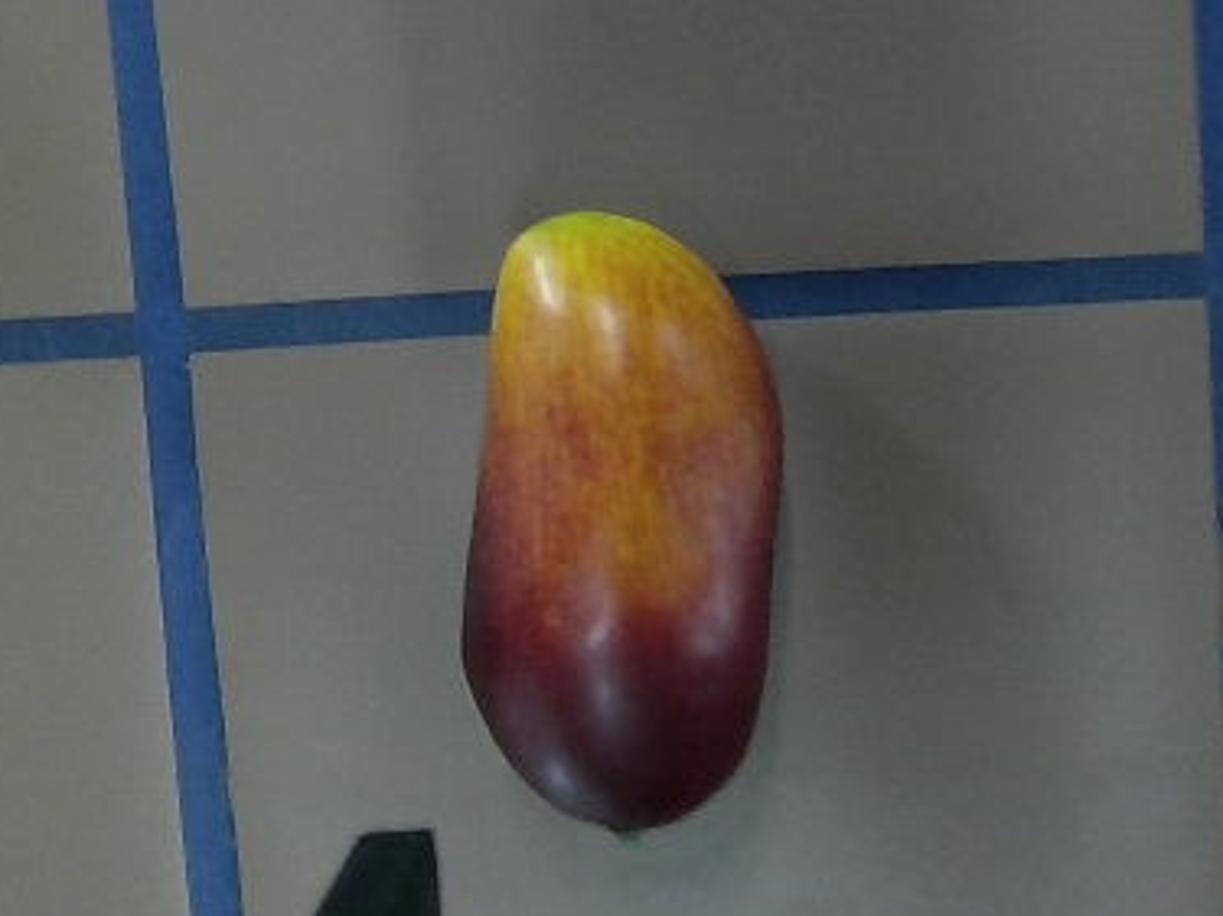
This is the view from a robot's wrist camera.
* **grip width for the mango at 621,546:** 6.4 cm
* **the mango at 621,546 depth (from camera):** 30.8 cm
* **the mango at 621,546 longest visible dimension:** 12.6 cm
